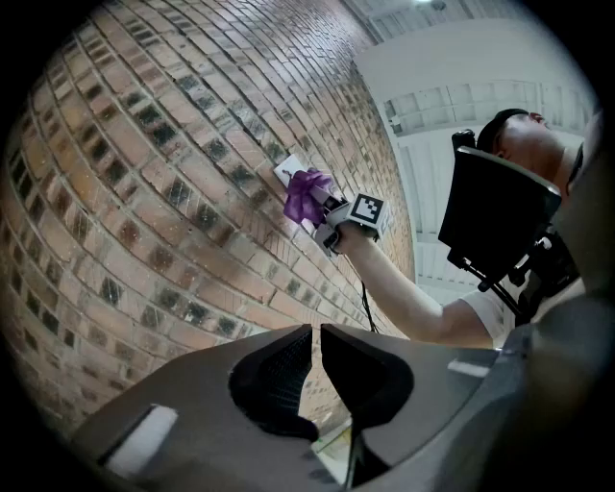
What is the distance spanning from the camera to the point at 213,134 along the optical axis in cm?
24.0

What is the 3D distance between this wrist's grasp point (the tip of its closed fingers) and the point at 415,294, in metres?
0.25

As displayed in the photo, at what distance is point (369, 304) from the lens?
0.86 meters

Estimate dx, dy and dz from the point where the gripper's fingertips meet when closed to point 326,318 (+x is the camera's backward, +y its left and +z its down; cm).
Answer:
(-44.6, -6.3, 24.5)

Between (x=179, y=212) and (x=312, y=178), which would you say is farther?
(x=312, y=178)

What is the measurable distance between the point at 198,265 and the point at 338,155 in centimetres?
59.6

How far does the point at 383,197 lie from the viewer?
0.85 m

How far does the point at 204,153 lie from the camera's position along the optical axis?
0.776 ft

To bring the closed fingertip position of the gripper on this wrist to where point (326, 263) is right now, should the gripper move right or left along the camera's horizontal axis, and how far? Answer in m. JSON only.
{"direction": "right", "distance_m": 0.055}

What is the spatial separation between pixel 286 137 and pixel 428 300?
54.1 centimetres

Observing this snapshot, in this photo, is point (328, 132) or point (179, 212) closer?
point (179, 212)

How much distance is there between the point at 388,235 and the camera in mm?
954

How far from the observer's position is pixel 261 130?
31.1 cm

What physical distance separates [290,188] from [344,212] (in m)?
0.15

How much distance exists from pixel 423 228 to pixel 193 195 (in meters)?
2.47

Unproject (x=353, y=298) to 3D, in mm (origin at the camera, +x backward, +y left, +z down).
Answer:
(-687, -222, 263)

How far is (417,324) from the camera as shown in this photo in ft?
0.75

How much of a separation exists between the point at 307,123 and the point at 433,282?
3443 millimetres

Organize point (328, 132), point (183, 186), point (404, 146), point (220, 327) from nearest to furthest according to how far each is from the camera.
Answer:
point (183, 186)
point (220, 327)
point (328, 132)
point (404, 146)

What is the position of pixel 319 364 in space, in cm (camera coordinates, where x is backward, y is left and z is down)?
(-57.6, -5.0, 56.5)

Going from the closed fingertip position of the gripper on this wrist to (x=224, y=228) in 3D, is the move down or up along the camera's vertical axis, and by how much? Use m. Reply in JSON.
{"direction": "up", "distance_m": 0.093}

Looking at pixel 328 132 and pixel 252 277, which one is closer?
pixel 252 277

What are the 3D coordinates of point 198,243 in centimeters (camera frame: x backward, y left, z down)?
(-25.6, 22.6, -0.5)

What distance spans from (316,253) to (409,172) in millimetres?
1665

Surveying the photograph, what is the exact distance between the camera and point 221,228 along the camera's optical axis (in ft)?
0.94

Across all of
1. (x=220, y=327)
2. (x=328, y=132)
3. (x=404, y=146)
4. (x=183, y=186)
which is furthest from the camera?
(x=404, y=146)

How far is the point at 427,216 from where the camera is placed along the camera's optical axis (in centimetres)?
162.9
